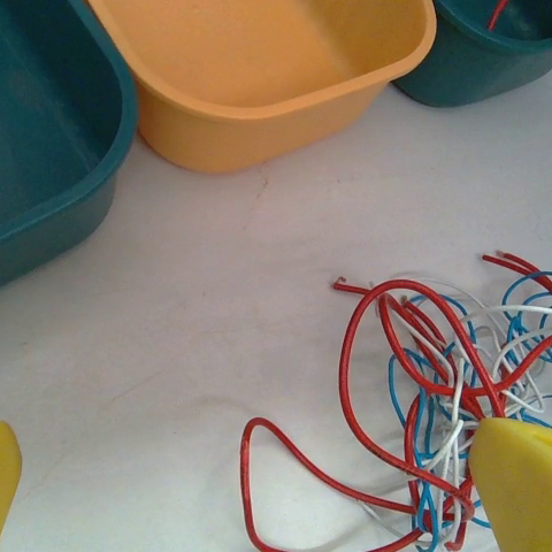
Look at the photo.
If the robot turns its camera a little to the left, does the dark teal bin near (1, 100) move toward the middle of the view? yes
If one sentence says the dark teal bin near (1, 100) is not left of centre and another says the dark teal bin near (1, 100) is not right of centre, which sentence is wrong, the first or the second? the first
